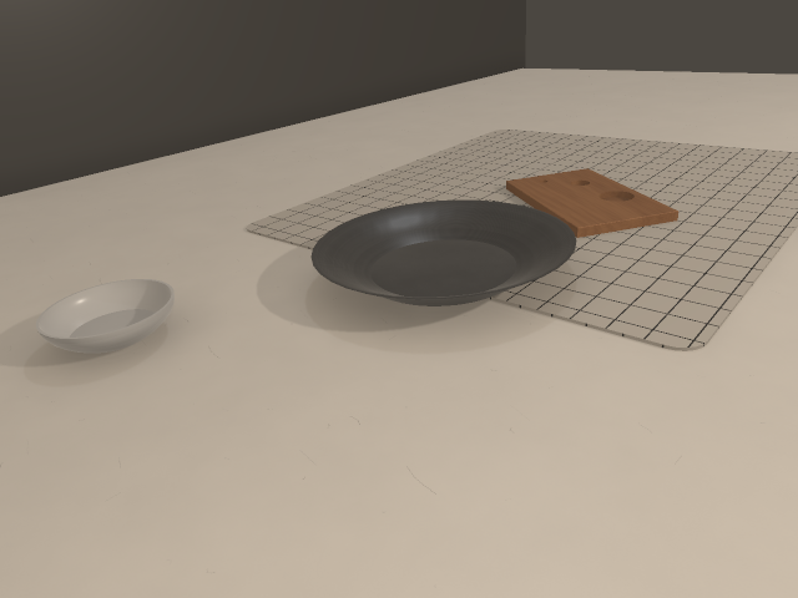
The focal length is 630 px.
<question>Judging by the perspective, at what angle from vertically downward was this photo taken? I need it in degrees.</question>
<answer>64</answer>
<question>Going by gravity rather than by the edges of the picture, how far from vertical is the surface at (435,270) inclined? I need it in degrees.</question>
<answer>90</answer>
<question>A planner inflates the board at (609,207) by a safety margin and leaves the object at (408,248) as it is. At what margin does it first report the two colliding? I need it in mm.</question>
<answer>30</answer>
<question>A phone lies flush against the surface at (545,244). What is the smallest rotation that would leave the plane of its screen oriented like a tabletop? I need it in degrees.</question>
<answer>32</answer>
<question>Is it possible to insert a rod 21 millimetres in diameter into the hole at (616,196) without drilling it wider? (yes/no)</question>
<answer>Yes</answer>
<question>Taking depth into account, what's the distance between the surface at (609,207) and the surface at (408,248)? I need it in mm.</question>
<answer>182</answer>
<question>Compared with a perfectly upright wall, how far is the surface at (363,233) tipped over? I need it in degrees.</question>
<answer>59</answer>
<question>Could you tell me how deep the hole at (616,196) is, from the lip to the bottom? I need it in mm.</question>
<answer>6</answer>
